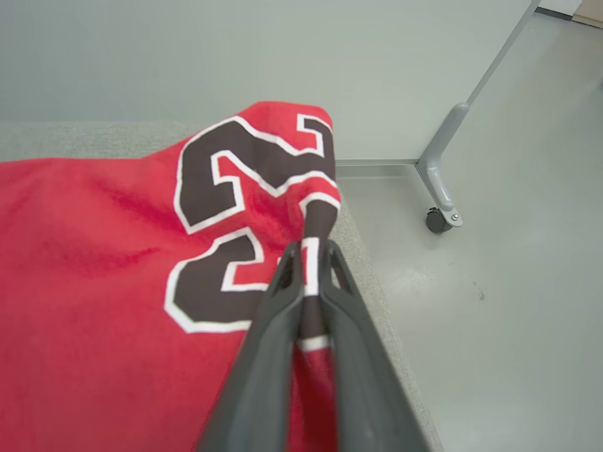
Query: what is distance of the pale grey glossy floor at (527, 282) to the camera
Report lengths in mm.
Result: 713
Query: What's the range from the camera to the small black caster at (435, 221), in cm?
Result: 72.9
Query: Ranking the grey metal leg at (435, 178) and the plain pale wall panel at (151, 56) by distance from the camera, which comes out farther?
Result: grey metal leg
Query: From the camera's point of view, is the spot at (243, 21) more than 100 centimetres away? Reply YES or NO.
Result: NO
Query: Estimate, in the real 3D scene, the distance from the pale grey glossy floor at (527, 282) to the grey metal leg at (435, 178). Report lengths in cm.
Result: 32.0
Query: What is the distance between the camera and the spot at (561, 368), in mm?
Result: 599
